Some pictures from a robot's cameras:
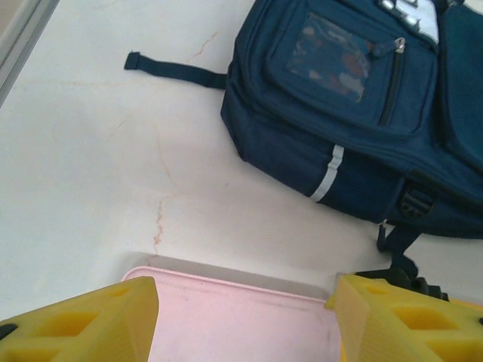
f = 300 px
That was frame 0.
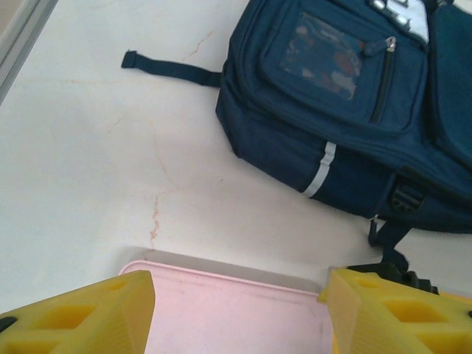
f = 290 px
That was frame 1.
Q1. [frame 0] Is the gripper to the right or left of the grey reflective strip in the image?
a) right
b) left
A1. b

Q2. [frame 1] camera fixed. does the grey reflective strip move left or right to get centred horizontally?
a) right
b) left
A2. b

